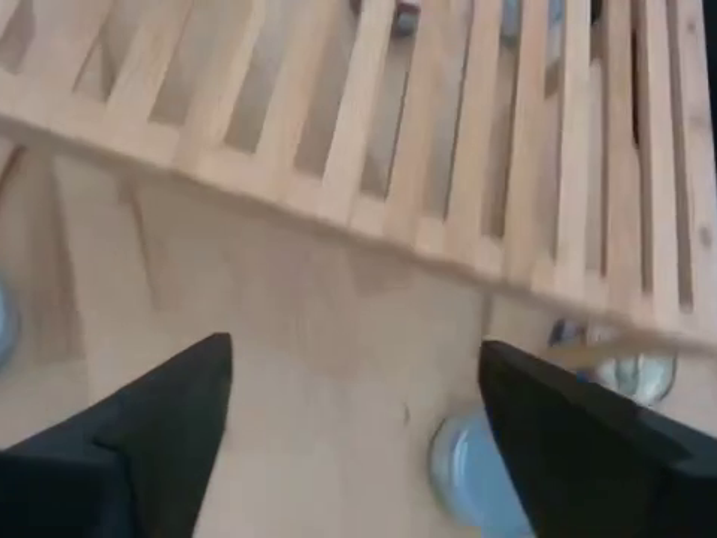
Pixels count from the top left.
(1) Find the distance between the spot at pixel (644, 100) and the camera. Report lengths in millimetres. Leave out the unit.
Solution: 278
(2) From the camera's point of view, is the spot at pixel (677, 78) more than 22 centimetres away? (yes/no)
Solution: Yes.
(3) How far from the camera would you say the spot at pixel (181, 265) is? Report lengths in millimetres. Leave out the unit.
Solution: 322
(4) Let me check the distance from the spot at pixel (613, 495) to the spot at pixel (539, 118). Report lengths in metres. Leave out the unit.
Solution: 0.212
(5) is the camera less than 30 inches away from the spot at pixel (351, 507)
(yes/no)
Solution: Yes.
